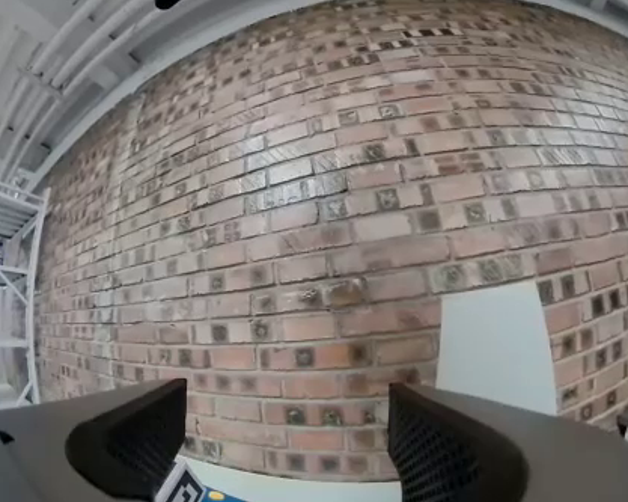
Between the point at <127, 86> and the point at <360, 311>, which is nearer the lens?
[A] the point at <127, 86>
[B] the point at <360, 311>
[B] the point at <360, 311>
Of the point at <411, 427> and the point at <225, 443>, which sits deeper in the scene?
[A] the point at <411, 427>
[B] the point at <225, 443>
[B] the point at <225, 443>
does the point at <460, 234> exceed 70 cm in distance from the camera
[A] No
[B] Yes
[A] No
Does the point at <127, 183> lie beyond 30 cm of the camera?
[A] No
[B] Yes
[B] Yes
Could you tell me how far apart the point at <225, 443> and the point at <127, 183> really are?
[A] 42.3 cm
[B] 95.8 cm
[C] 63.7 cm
[B] 95.8 cm
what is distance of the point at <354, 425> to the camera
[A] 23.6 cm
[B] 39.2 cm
[B] 39.2 cm
